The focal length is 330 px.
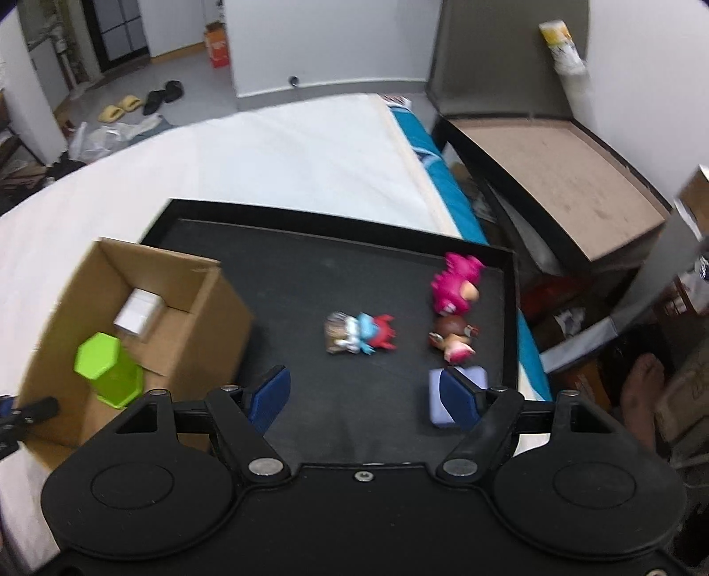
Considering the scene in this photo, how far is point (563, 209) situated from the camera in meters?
0.425

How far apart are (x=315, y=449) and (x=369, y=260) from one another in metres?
0.194

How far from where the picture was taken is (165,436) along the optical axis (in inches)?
2.47

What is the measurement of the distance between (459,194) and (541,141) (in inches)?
12.55

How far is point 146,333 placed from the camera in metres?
0.276

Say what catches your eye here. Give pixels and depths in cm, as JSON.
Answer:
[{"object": "black tray", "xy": [310, 248], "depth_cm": 34.9}]

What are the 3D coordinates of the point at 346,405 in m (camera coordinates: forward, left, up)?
(0.270, 0.015, -0.096)

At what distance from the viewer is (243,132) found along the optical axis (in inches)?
18.19

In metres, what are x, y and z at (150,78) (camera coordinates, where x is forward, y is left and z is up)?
(1.557, 1.469, 1.480)

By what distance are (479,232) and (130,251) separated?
36.8 cm

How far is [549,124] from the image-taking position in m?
0.584

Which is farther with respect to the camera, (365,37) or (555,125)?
(365,37)

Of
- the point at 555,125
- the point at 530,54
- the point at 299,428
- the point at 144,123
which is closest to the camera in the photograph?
the point at 299,428

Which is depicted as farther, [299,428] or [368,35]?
[368,35]

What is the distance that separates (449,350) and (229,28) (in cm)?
144.3

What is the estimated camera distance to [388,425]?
26.3 cm

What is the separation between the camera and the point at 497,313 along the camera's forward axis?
1.039ft

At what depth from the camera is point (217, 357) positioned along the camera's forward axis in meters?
0.227
